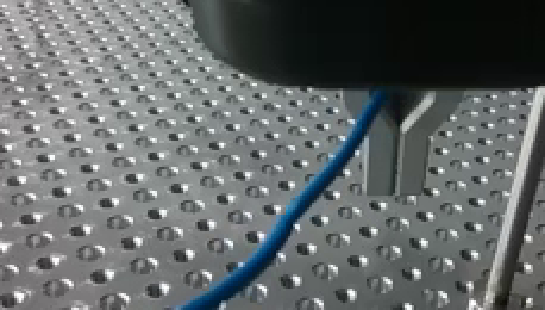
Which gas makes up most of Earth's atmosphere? Nitrogen
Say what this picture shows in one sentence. A blue cable runs down from a grey two-pronged part under a dark body, above a metal surface full of holes.
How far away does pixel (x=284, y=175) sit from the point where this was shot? About 316 millimeters
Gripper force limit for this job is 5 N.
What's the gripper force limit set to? The gripper force limit is 5 N.
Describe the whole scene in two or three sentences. A shiny grey metal surface covered in rows of holes fills most of the view. A dark rounded body hangs in at the top with a grey two-pronged part below it, and a blue cable curves down toward the bottom left. A thin pale post stands at the right edge.
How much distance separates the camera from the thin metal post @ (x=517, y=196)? About 220 millimeters
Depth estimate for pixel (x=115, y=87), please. About 384 millimeters
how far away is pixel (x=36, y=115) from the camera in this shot About 351 millimeters
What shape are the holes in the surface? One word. Round
